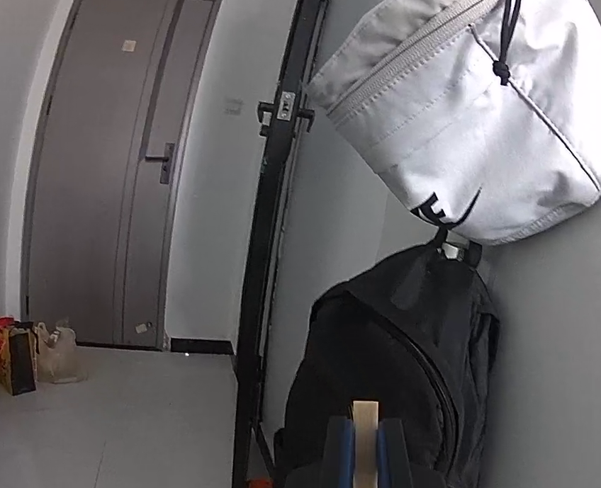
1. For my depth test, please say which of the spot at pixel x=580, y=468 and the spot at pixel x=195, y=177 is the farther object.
The spot at pixel x=195, y=177.
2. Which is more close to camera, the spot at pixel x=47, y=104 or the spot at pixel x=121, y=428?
The spot at pixel x=121, y=428.
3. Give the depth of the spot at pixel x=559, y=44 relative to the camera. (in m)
Around 0.24 meters.
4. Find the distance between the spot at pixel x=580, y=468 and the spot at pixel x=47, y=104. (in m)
Around 2.58 meters.
